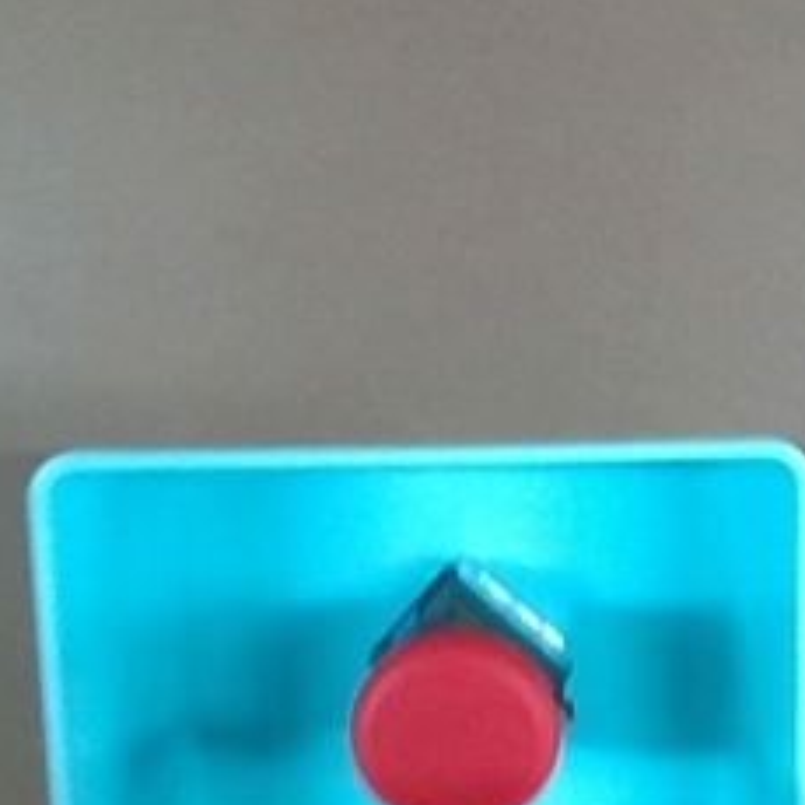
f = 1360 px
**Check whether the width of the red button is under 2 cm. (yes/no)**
no

